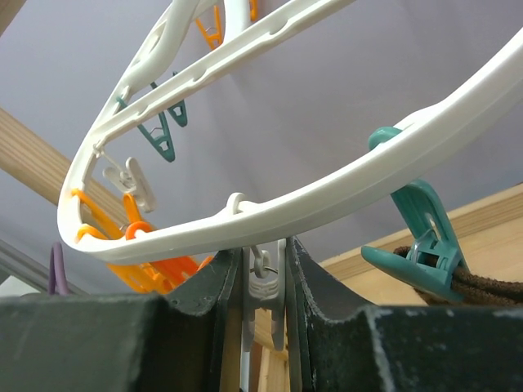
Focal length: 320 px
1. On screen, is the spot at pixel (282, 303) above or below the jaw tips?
below
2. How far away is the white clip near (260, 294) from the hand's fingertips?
3.5 cm
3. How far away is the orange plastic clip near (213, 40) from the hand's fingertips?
36.4 cm
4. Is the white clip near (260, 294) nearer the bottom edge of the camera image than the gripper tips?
yes
